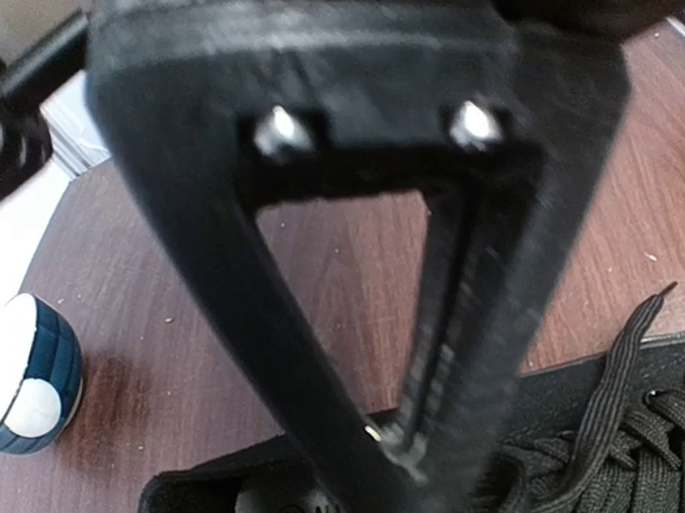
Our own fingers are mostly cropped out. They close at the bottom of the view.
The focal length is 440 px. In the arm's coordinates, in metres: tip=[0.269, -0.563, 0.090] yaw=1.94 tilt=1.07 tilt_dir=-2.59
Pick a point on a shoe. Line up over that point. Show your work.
Shoe: at (647, 462)
Where the gripper would land: (405, 510)
Error right in the image ≈ 0.062 m
Error up in the image ≈ 0.009 m
Image right, in the arm's axes = (cos(yaw), sin(yaw)) = (cos(1.94), sin(1.94)) = (-0.361, 0.933)
Image up, in the arm's axes = (-sin(yaw), cos(yaw)) = (-0.933, -0.361)
Move = error right × image right + error up × image up = 0.062 × (-0.361, 0.933) + 0.009 × (-0.933, -0.361) = (-0.031, 0.055) m
Goal = tip + move = (0.269, -0.563) + (-0.031, 0.055) = (0.238, -0.508) m
Distance to move = √((-0.031)² + 0.055²) = 0.063 m
Lined up before moving (within 0.02 m)? 0.063 ≥ 0.02, so no
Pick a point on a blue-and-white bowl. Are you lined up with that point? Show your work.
Blue-and-white bowl: at (29, 358)
Where the gripper would land: (405, 510)
Error right in the image ≈ -0.235 m
Error up in the image ≈ 0.062 m
Image right, in the arm's axes = (cos(yaw), sin(yaw)) = (cos(1.94), sin(1.94)) = (-0.361, 0.933)
Image up, in the arm's axes = (-sin(yaw), cos(yaw)) = (-0.933, -0.361)
Move = error right × image right + error up × image up = -0.235 × (-0.361, 0.933) + 0.062 × (-0.933, -0.361) = (0.027, -0.242) m
Goal = tip + move = (0.269, -0.563) + (0.027, -0.242) = (0.296, -0.805) m
Distance to move = √(0.027² + (-0.242)²) = 0.244 m
Lined up (within 0.02 m)? 0.244 ≥ 0.02, so no
